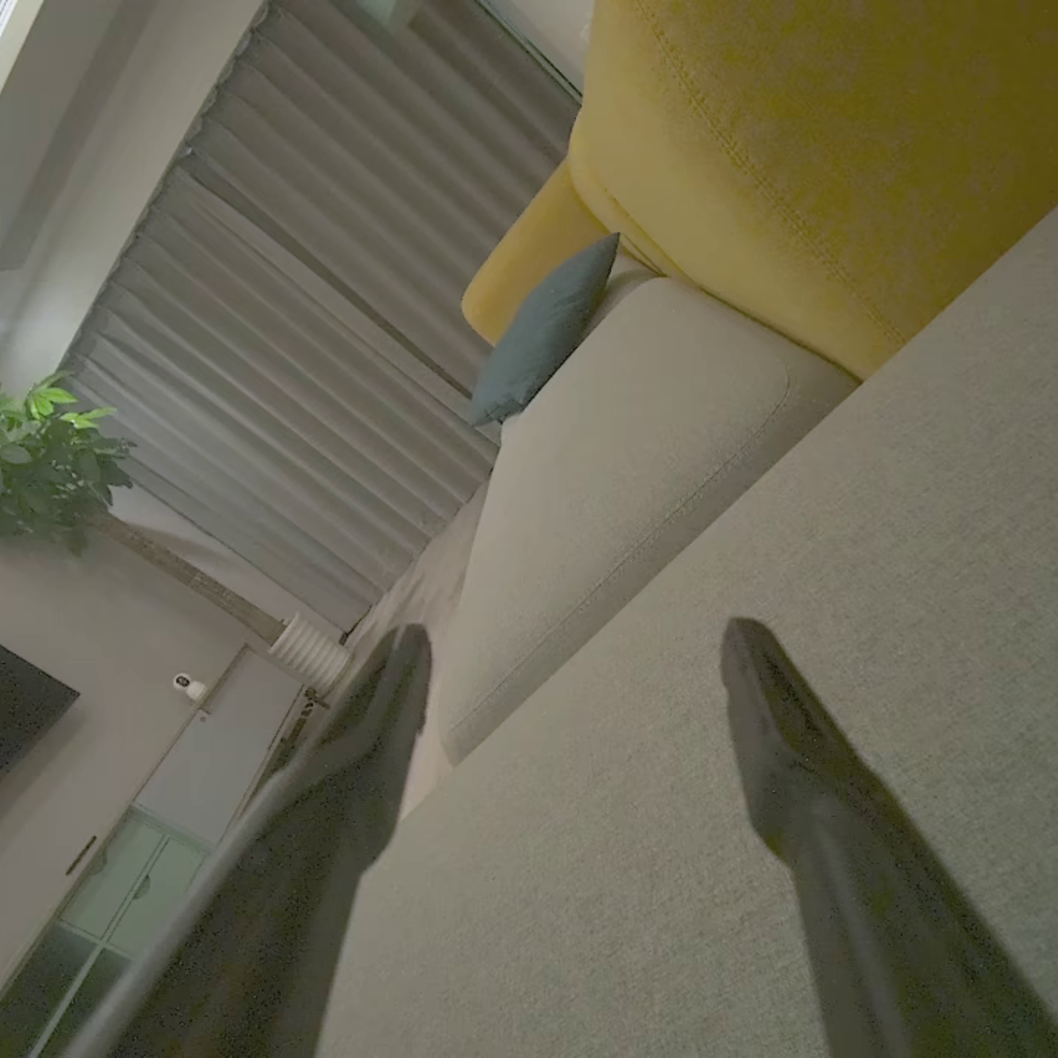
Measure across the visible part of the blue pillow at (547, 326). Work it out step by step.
Real size: about 54.2 cm
Edge pixels: (483, 424), (607, 237)
Size in pixels = sqrt((607 - 483)^2 + (424 - 237)^2) = 224 px
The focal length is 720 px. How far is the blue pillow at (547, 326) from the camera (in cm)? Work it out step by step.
Distance = focal length * real size / size in pixels = 720 * 54.2 / 224 = 174.2 cm
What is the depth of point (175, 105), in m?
3.22
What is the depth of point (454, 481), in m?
4.06
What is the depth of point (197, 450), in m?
3.99
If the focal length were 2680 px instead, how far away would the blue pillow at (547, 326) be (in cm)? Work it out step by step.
Distance = focal length * real size / size in pixels = 2680 * 54.2 / 224 = 648.5 cm
